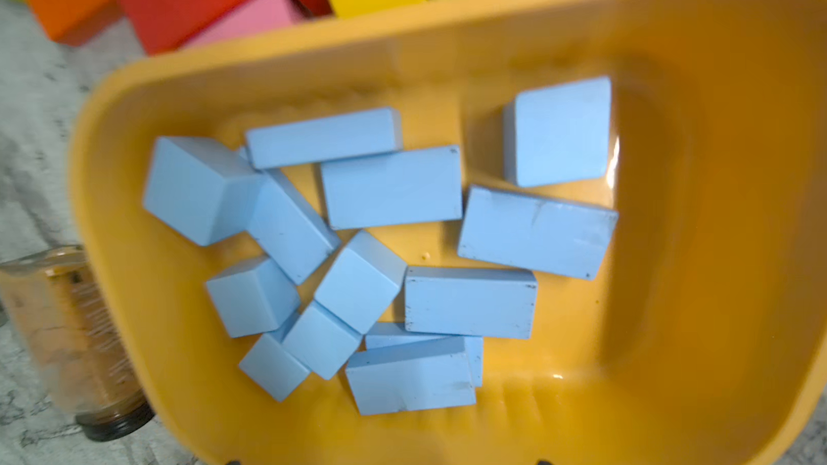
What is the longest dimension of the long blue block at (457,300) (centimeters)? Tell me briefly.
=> around 5.9 cm
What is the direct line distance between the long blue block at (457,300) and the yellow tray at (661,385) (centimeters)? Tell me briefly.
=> Straight line: 9.8 cm.
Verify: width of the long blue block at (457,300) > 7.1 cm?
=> no
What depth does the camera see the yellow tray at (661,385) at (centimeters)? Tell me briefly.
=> 15.6 cm from the camera.
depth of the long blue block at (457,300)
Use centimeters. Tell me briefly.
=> Maybe 16.1 cm.
